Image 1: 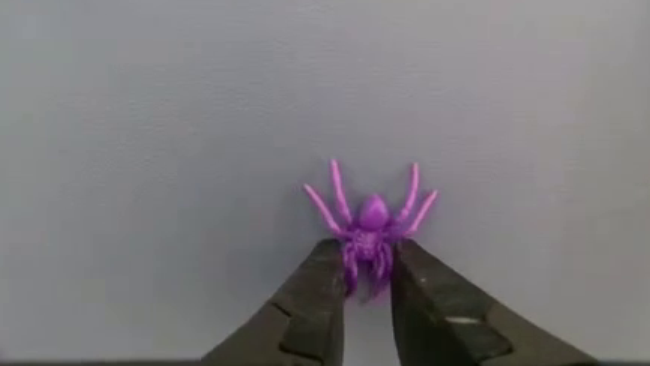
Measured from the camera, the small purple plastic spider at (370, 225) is 10.1 centimeters away.
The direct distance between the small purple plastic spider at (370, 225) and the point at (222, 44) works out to 4.6 centimeters.
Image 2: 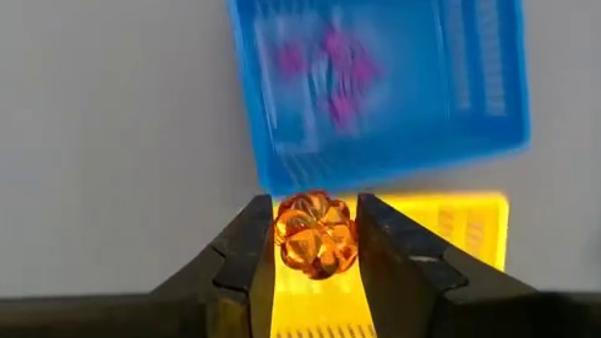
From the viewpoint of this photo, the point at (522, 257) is 30.7 centimeters away.
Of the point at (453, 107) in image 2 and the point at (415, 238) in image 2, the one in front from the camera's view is the point at (415, 238) in image 2.
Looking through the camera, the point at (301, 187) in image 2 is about 20.7 centimeters away.
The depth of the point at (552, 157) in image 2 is 29.7 centimeters.
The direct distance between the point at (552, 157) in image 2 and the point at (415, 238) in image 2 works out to 27.0 centimeters.
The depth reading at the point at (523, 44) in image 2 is 21.7 centimeters.
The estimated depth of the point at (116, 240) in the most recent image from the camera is 24.4 centimeters.
